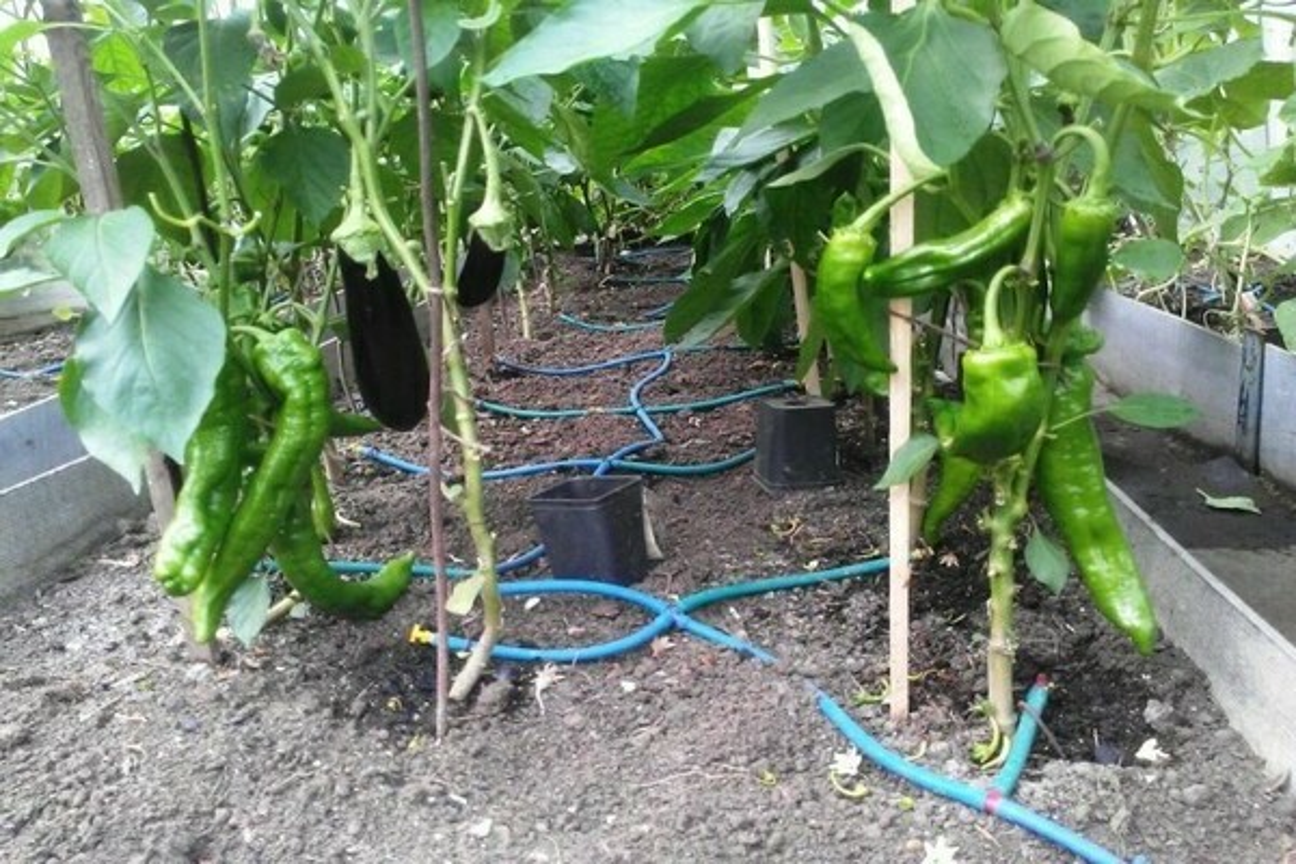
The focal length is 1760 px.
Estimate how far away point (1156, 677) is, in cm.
121.7
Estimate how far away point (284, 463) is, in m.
1.136
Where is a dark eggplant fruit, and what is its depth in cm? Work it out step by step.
Location: (385, 344)
Opposite edges: (342, 251), (409, 428)
Apparent span = √((409 − 342)² + (428 − 251)²) = 189 px
Real span ≈ 14.6 cm
Depth = focal length × real span / apparent span = 1760 × 14.6 / 189 = 136.0 cm
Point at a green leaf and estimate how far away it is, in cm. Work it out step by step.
Location: (154, 361)
Opposite edges: (152, 443), (158, 273)
Apparent span = √((158 − 152)² + (443 − 273)²) = 170 px
Real span ≈ 10.0 cm
Depth = focal length × real span / apparent span = 1760 × 10.0 / 170 = 103.5 cm
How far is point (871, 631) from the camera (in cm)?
129.3
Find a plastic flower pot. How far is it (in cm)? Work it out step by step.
Location: (592, 528)
Opposite edges: (538, 493), (646, 564)
Apparent span = √((646 − 538)² + (564 − 493)²) = 129 px
Real span ≈ 10.0 cm
Depth = focal length × real span / apparent span = 1760 × 10.0 / 129 = 136.4 cm
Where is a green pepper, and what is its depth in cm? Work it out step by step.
Location: (273, 471)
Opposite edges: (210, 640), (312, 344)
Apparent span = √((312 − 210)² + (640 − 344)²) = 313 px
Real span ≈ 20.1 cm
Depth = focal length × real span / apparent span = 1760 × 20.1 / 313 = 113.0 cm
